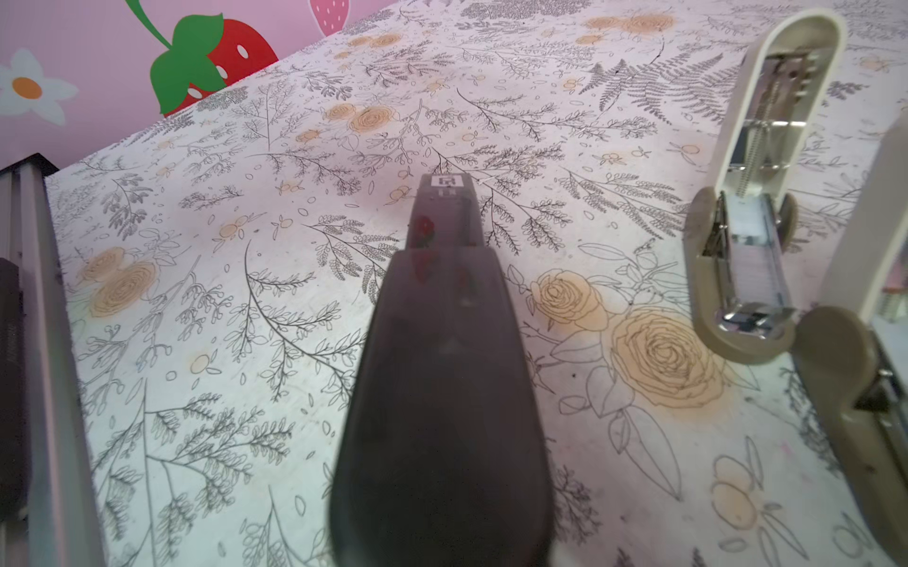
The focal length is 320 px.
Q: Which side of the photo, bottom or top, should a crop start from so that the black stapler at <442, 487> disappears before the cream stapler at <742, 215>?
A: bottom
Q: If the two were slid sideways, each keeping its distance from the camera, until they overlapped in the picture, which of the black stapler at <442, 487> or the cream stapler at <742, 215> would be partly hidden?
A: the cream stapler
Q: Which direction should the black stapler at <442, 487> be nudged, left or right, to bring it sideways toward the cream stapler at <742, 215> in the picture?
A: right
Q: Once the picture is given a quarter turn to the left, is the cream stapler at <742, 215> positioned higher or lower than the black stapler at <442, 487>?
A: higher
Q: Reading the photo row by row from the top, which of the cream stapler at <742, 215> or the black stapler at <442, 487> would you reach first?
A: the cream stapler
